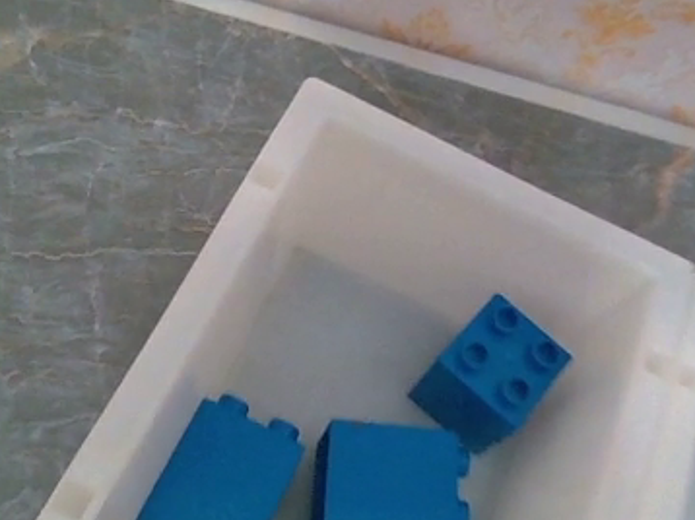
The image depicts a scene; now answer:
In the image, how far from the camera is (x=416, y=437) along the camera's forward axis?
0.217m

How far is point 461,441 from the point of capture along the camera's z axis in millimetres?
247

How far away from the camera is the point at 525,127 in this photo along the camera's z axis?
1.055ft

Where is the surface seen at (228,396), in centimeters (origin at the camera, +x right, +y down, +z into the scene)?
(-3.4, 3.9, 21.7)

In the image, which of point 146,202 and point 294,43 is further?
point 294,43

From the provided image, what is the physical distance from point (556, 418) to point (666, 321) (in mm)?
46

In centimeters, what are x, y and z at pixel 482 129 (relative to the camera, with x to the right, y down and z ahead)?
(5.6, -5.3, 31.7)

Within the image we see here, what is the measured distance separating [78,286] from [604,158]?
0.214 meters

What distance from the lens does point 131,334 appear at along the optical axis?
0.831 feet

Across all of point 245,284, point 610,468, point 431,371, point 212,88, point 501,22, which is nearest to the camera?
point 610,468

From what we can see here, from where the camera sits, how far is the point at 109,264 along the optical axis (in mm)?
262

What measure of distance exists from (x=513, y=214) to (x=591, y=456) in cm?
6.8

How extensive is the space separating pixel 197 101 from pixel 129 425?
6.45 inches

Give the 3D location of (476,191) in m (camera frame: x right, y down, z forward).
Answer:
(0.035, -0.019, 0.210)

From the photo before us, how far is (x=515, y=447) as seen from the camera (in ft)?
0.815

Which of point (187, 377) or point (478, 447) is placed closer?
point (187, 377)

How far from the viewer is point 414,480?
211mm

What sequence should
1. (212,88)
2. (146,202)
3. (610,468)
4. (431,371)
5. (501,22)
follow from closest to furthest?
1. (610,468)
2. (431,371)
3. (146,202)
4. (212,88)
5. (501,22)

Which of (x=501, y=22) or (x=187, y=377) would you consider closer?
(x=187, y=377)

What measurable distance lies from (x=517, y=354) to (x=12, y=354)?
0.157 meters

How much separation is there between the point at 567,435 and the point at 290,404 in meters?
0.090

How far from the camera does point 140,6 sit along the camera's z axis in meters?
0.312

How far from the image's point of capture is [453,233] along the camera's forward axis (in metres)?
0.228
